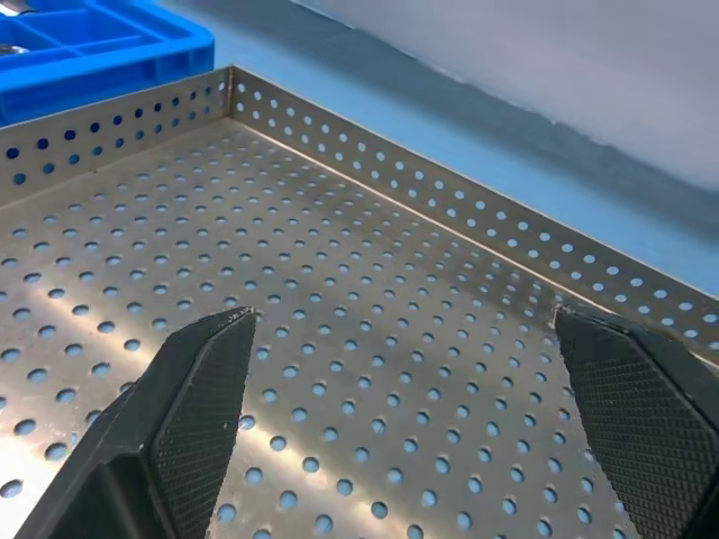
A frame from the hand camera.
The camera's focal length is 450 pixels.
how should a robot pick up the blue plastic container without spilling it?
grip it firmly by its rim or sides and keep it level, since there are small things inside.

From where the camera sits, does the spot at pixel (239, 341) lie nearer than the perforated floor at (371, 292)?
Yep

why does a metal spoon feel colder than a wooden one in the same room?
metal conducts heat away from your hand faster than wood does.

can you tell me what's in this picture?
a gripper's two dark, ridged fingers are open over an empty metal tray full of small round holes, with part of a blue plastic container at the upper left.

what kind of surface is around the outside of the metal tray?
it's a plain, light blue surface with a pale whitish area behind it.

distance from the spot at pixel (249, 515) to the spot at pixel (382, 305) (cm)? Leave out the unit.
12.5

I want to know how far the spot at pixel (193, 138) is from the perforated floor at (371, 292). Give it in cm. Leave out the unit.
18.0

